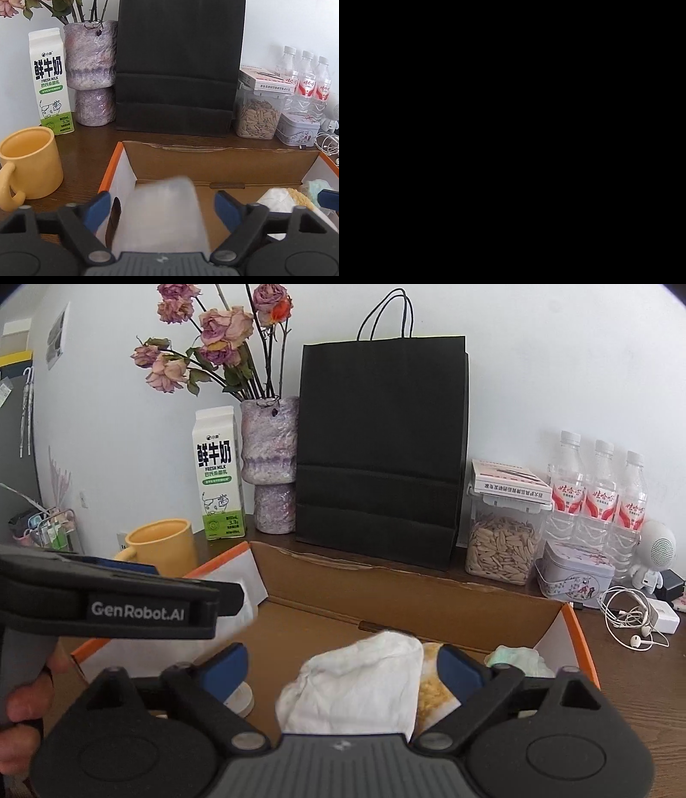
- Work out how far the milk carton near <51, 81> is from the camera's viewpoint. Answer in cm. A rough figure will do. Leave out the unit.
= 38
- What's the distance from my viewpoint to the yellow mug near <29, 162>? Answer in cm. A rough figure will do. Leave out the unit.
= 24
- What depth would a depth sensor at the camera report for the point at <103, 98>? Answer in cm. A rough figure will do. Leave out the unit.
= 46
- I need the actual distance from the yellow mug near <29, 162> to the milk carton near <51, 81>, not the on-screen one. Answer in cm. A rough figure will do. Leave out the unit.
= 21
